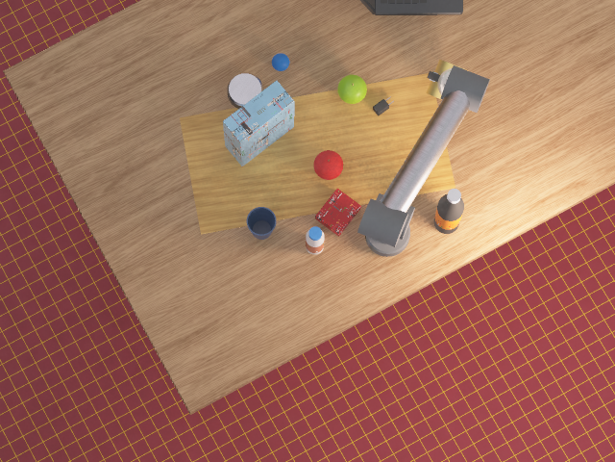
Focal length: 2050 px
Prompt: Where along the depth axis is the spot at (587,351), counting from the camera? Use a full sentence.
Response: Relative to the camera, the spot at (587,351) sits at a depth of 5.45 m.

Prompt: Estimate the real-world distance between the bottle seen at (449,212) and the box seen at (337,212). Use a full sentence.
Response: The straight-line distance between the bottle seen at (449,212) and the box seen at (337,212) is 0.28 m.

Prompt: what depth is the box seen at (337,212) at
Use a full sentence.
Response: The camera sees the box seen at (337,212) at a depth of 4.77 m.

